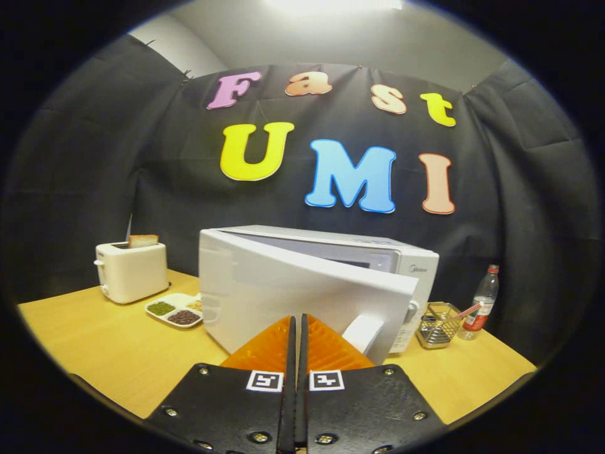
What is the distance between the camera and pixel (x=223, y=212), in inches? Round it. Around 30 in.
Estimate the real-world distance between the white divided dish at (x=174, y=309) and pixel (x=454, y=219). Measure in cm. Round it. About 98 cm apart.
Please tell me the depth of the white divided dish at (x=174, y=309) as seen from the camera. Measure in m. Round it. Approximately 0.38 m.
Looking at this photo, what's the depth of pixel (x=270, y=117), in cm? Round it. Depth: 78 cm.
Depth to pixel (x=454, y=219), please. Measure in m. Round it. I'd estimate 0.65 m.
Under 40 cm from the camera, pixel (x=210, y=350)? Yep
